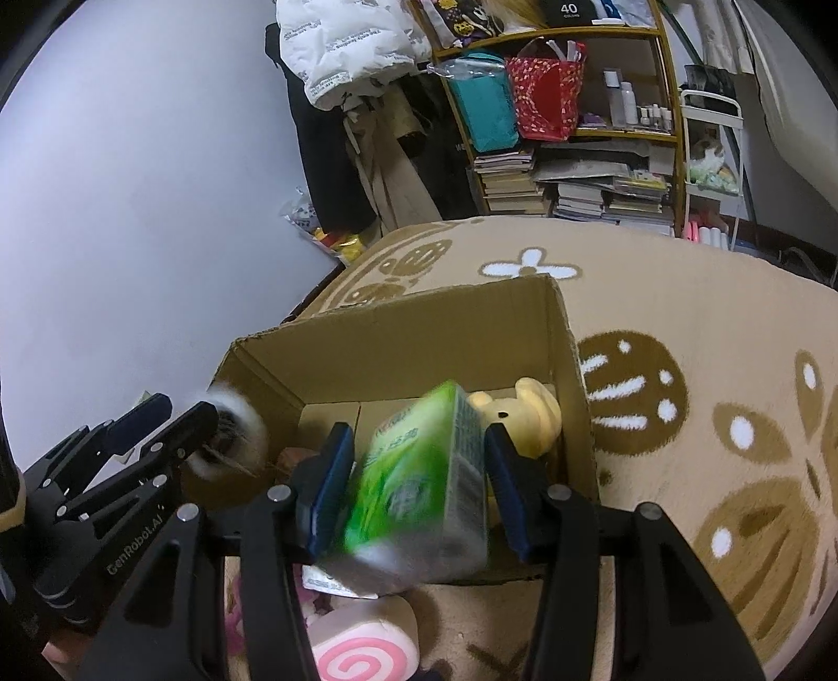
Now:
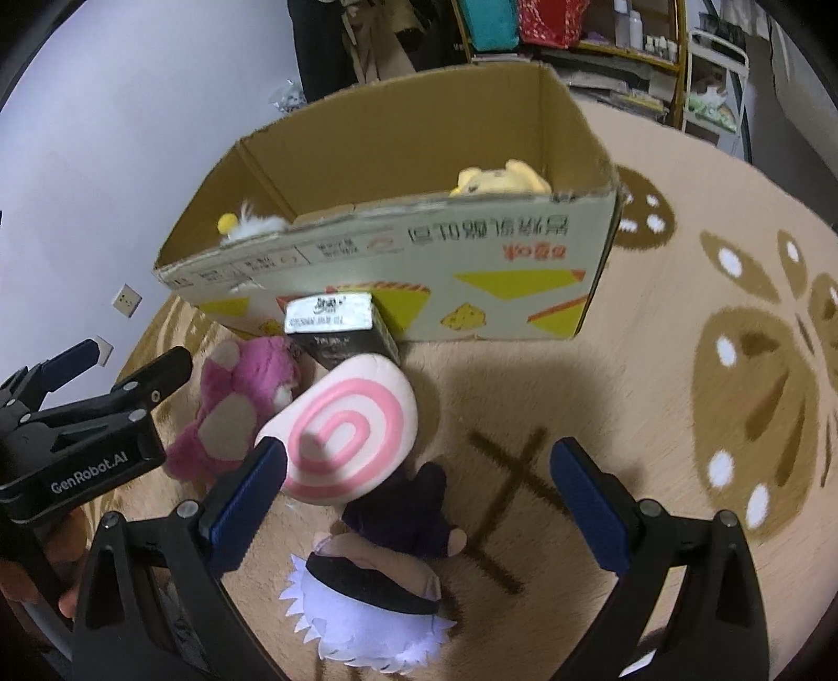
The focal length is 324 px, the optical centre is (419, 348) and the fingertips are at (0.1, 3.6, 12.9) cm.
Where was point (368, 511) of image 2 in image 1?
out of view
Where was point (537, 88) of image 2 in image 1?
[542, 302]
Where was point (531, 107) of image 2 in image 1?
[537, 320]
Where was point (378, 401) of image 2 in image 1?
[387, 650]
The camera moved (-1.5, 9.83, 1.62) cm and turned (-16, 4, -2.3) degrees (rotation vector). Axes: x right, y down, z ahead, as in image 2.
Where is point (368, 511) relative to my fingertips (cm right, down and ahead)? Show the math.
Match in image 1: out of view, so can't triangulate
Estimated depth: about 13.6 cm
Right of the camera: about -2.4 cm
Down from the camera: about 7.6 cm
Offset = (right, down, depth) - fingertips = (-2.4, 7.6, 13.6) - (0.1, 3.6, 12.9) = (-2.5, 4.0, 0.7) cm
Would the fingertips close on that exact spot? no
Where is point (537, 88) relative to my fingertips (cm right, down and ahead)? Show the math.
Match in image 1: (542, 302)
Lens distortion: too large to triangulate
Estimated depth: about 14.9 cm
Right of the camera: about 7.6 cm
Down from the camera: about -16.9 cm
Offset = (right, down, depth) - fingertips = (7.6, -16.9, 14.9) - (0.1, 3.6, 12.9) = (7.5, -20.5, 2.0) cm
Would the fingertips close on that exact spot? no
